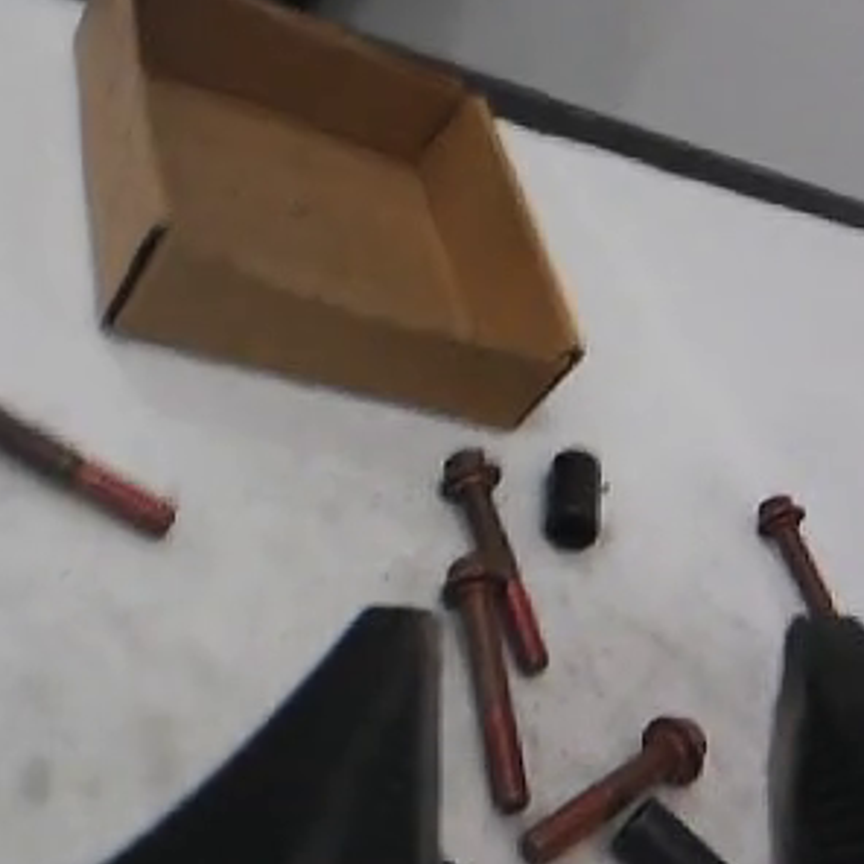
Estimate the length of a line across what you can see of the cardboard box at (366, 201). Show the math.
Real span ≈ 15.9 cm
Edges: (84, 128), (544, 248)
Apparent span = sqrt((544 - 84)^2 + (248 - 128)^2) = 475 px
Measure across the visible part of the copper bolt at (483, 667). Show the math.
Real span ≈ 7.2 cm
Edges: (469, 559), (502, 814)
Apparent span = sqrt((502 - 469)^2 + (814 - 559)^2) = 257 px
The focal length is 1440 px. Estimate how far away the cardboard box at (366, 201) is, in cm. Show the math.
Distance = focal length * real span / apparent span = 1440 * 15.9 / 475 = 48.2 cm
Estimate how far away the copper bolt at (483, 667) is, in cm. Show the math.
Distance = focal length * real span / apparent span = 1440 * 7.2 / 257 = 40.3 cm
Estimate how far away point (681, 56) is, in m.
1.17
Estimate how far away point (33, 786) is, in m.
0.30
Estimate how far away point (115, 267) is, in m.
0.41
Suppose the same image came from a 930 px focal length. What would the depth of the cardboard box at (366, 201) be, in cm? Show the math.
Distance = focal length * real span / apparent span = 930 * 15.9 / 475 = 31.1 cm
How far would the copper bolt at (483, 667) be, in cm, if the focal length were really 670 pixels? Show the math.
Distance = focal length * real span / apparent span = 670 * 7.2 / 257 = 18.8 cm
